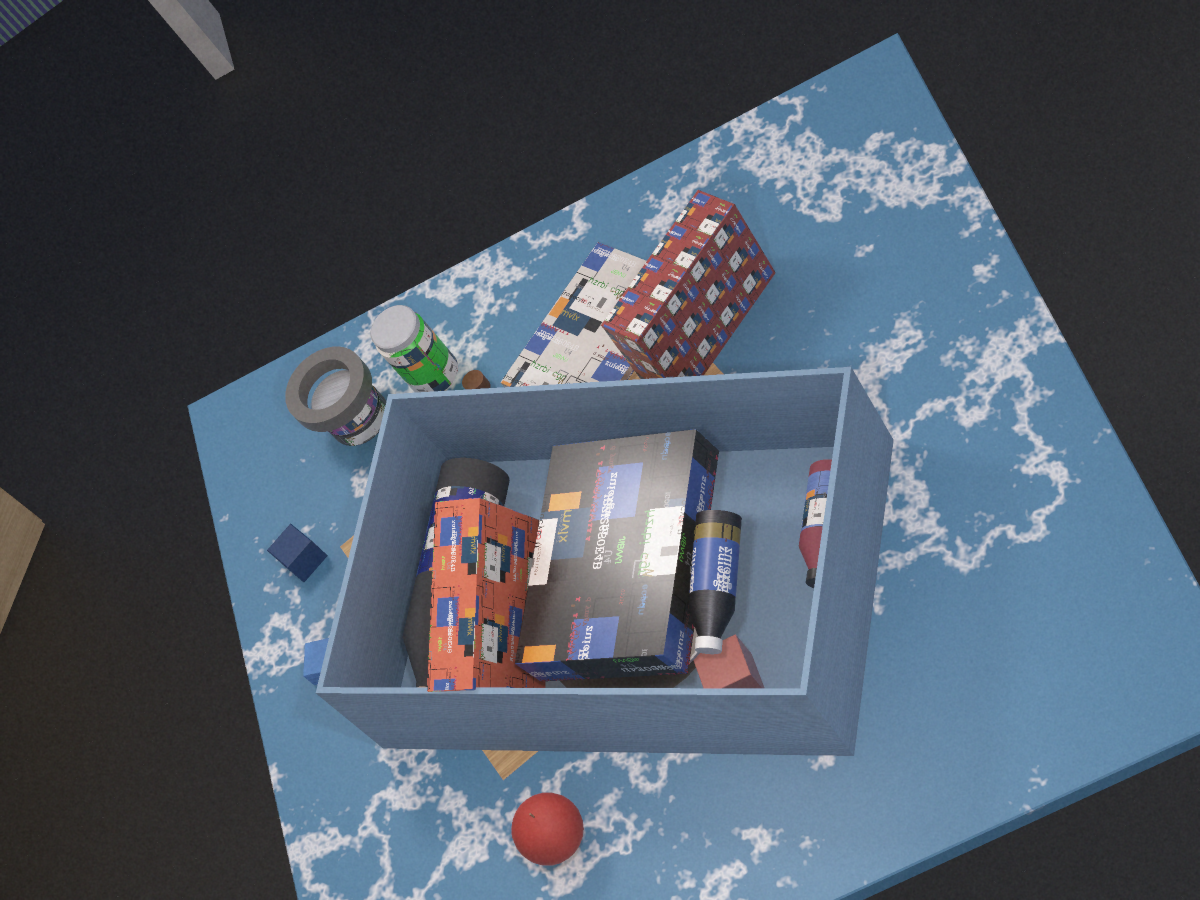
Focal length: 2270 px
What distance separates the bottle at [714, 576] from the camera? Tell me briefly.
The bottle at [714, 576] sits about 2.51m away.
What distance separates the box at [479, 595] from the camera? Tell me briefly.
The box at [479, 595] sits about 2.56m away.
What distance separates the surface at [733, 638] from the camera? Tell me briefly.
The surface at [733, 638] sits about 2.57m away.
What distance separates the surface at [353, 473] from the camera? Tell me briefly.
The surface at [353, 473] sits about 2.99m away.
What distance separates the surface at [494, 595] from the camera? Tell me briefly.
The surface at [494, 595] sits about 2.59m away.
